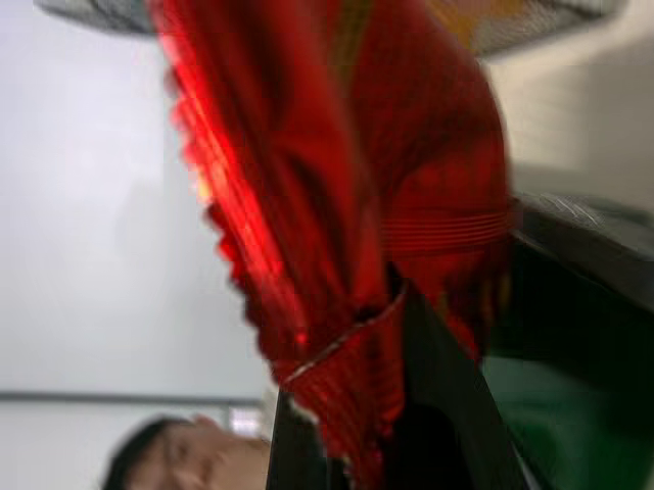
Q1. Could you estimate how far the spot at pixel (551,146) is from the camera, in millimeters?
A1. 277

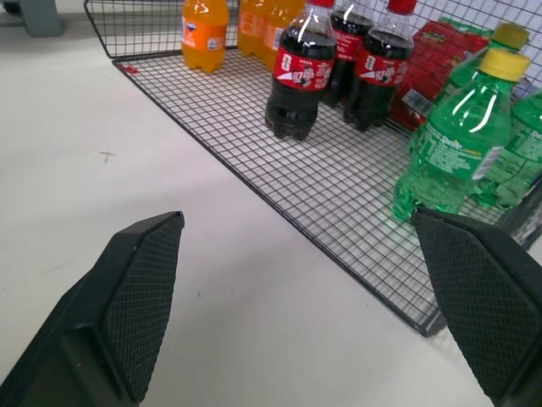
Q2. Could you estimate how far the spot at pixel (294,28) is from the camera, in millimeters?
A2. 338

